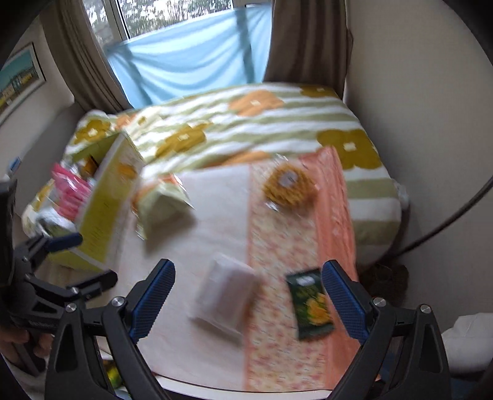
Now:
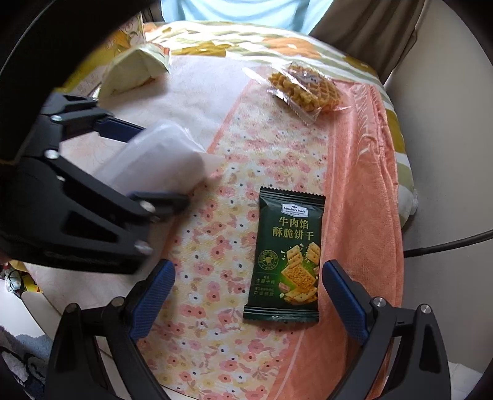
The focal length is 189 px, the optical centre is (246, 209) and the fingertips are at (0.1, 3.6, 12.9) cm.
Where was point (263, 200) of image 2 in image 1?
[288, 281]
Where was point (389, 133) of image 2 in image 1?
[348, 208]
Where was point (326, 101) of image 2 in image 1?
[304, 194]
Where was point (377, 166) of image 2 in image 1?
[342, 245]
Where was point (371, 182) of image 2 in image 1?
[340, 254]
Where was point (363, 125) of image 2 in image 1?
[331, 205]
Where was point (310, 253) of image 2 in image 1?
[320, 299]
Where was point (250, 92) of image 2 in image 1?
[255, 206]
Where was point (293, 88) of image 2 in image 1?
[281, 196]
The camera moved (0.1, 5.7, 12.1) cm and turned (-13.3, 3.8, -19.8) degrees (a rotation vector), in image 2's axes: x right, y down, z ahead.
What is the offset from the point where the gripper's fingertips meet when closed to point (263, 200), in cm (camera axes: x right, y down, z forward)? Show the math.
Same point in image 1: (288, 281)
Lens distortion: too large to triangulate
Depth ≈ 13.7 cm
Right of the camera = (x - centre x) · depth / focal length = (263 - 246) · 13.7 / 189 = 1.2 cm
Down from the camera = (y - centre y) · depth / focal length = (200 - 209) · 13.7 / 189 = -0.7 cm
From the fingertips = (right, down, depth) - fingertips = (1.2, -0.7, 13.7) - (0.1, 3.6, 12.9) = (1.1, -4.3, 0.8) cm
Is that point where the fingertips would close? no
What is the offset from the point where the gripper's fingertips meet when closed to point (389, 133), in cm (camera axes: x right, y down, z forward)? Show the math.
Same point in image 1: (348, 208)
Lens distortion: too large to triangulate
Depth ≈ 12.8 cm
Right of the camera ≈ 13.2 cm
Down from the camera ≈ -7.1 cm
From the fingertips = (right, down, depth) - fingertips = (13.2, -7.1, 12.8) - (0.1, 3.6, 12.9) = (13.1, -10.7, -0.1) cm
Is that point where the fingertips would close? no
